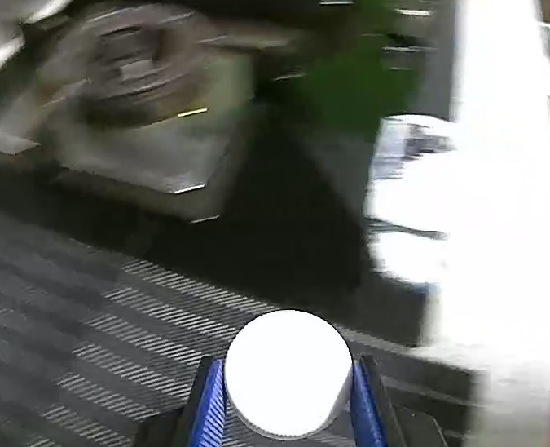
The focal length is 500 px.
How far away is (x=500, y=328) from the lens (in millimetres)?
285

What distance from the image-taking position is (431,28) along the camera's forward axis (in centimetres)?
46.1

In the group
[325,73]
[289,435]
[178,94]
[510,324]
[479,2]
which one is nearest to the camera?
[289,435]

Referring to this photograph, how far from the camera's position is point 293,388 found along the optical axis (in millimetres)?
114

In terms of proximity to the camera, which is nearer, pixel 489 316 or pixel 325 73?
pixel 489 316

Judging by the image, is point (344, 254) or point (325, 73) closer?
point (344, 254)

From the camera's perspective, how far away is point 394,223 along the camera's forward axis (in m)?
0.319

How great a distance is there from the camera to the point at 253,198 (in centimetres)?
32.8

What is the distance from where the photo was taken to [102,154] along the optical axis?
339 millimetres

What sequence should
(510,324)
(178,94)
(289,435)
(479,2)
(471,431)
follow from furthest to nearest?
(479,2) → (178,94) → (510,324) → (471,431) → (289,435)

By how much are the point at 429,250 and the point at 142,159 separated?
7.93 inches

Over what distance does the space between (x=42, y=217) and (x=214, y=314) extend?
0.464ft

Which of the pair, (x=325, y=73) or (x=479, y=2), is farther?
(x=479, y=2)

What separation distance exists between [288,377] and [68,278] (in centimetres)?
22.4

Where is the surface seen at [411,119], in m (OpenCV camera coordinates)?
(0.107, -0.082, 0.378)

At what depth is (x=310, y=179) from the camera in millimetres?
338

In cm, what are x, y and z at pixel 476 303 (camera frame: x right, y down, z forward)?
(12.6, 5.0, 29.4)

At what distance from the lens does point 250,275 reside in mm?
298

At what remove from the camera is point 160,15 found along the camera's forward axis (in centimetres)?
38.4

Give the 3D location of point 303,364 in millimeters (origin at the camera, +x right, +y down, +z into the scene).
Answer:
(7, 33, 116)

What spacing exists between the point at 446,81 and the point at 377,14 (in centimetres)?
11.4

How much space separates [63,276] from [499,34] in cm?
48.1

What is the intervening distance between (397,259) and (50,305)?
21.7 centimetres
